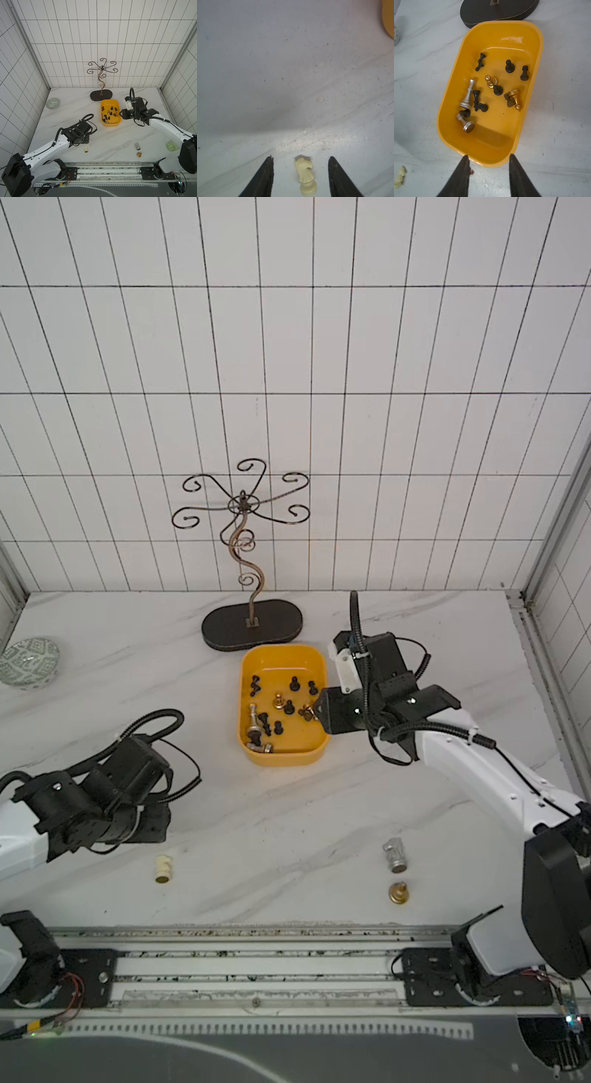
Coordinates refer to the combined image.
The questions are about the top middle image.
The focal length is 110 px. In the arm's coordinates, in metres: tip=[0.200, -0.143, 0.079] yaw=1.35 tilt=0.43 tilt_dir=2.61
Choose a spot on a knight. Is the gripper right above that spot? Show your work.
Knight: at (305, 175)
Going straight down, the gripper lands at: (290, 132)
Gap right in the picture ≈ 0.020 m
Gap up in the picture ≈ -0.054 m
Picture right, in the arm's axes = (cos(yaw), sin(yaw)) = (cos(1.35), sin(1.35)) = (0.219, 0.976)
Picture up, in the arm's axes = (-sin(yaw), cos(yaw)) = (-0.976, 0.219)
Move = gap right × picture right + gap up × picture up = 0.020 × (0.219, 0.976) + (-0.054) × (-0.976, 0.219) = (0.057, 0.008) m
New position = tip + move = (0.200, -0.143) + (0.057, 0.008) = (0.257, -0.135) m
Distance to move = √(0.057² + 0.008²) = 0.058 m
Lined up (within 0.02 m)? 0.058 ≥ 0.02, so no
